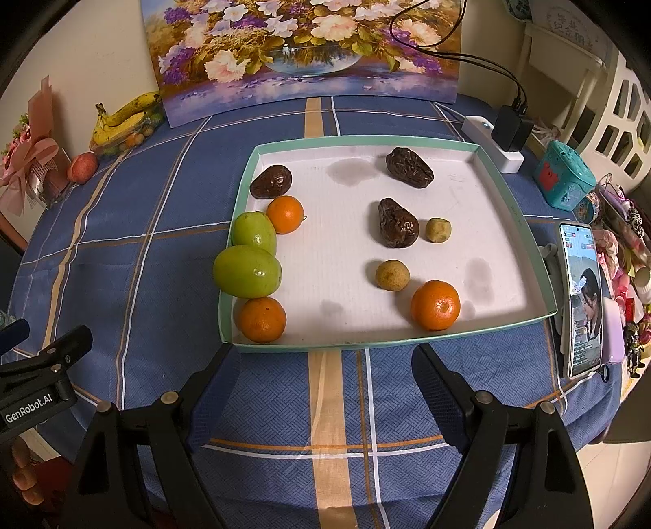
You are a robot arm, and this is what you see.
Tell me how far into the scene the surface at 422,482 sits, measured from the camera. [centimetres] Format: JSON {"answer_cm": 13.0}
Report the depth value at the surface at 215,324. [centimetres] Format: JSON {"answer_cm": 19.8}
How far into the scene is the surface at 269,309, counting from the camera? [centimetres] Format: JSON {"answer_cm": 17.4}
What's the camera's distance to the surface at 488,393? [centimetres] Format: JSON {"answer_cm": 6.7}
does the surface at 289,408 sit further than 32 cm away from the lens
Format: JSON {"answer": false}
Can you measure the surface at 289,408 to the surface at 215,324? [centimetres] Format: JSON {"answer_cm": 9.4}
